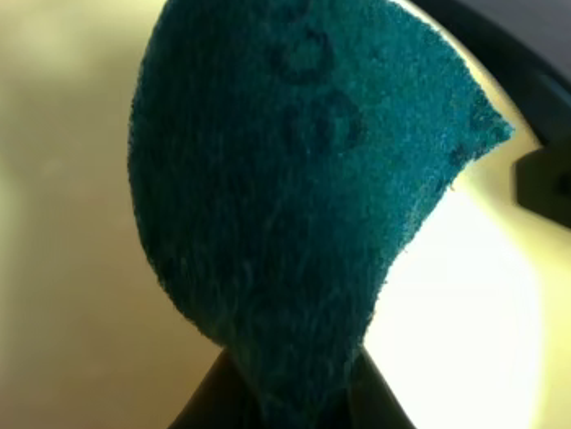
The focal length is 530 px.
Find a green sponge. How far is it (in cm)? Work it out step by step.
Position in the image: (314, 116)
Edges: (133, 100), (394, 258)
Size in pixels = sqrt((394 - 133)^2 + (258 - 100)^2) = 305 px
Real size: about 4.0 cm
Depth = focal length * real size / size in pixels = 530 * 4.0 / 305 = 7.0 cm
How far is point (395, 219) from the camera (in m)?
0.067
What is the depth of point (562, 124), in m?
0.226
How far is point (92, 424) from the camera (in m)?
0.107
